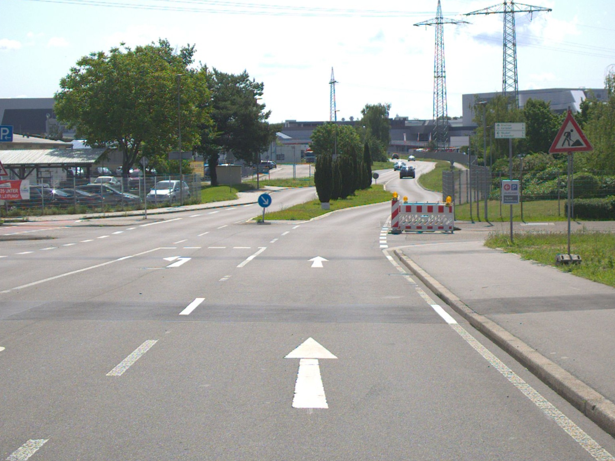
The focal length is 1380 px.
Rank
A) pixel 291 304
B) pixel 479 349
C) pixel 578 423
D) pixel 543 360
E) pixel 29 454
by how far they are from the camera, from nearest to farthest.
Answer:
pixel 29 454 → pixel 578 423 → pixel 543 360 → pixel 479 349 → pixel 291 304

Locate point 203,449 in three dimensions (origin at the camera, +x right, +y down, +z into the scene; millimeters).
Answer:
(-642, 1346, 8499)

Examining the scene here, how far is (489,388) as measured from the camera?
1123cm

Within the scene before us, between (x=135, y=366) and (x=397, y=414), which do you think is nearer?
(x=397, y=414)

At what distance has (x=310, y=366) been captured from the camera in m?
12.5

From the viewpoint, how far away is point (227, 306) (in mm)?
18883

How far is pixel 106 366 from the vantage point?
12.5m

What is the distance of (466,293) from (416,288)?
2381 millimetres

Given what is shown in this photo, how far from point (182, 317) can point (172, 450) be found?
894cm

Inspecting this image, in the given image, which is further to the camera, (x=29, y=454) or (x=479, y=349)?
(x=479, y=349)

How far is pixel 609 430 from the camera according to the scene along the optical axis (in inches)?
359

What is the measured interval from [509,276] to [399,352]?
10710mm

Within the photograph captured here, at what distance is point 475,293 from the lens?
20557mm

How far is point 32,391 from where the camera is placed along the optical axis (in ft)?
35.5

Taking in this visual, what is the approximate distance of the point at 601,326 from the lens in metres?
15.0

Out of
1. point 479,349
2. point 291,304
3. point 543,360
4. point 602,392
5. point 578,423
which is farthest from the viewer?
point 291,304

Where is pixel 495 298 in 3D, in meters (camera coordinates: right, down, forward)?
(2.66, 0.95, 19.46)

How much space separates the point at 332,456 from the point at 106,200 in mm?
68850

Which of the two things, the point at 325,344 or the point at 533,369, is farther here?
the point at 325,344

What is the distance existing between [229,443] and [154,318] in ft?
28.2

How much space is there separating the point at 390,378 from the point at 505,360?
1.90 m

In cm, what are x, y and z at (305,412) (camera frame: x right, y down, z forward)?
(-2, 131, 998)

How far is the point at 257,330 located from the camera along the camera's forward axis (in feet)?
52.1
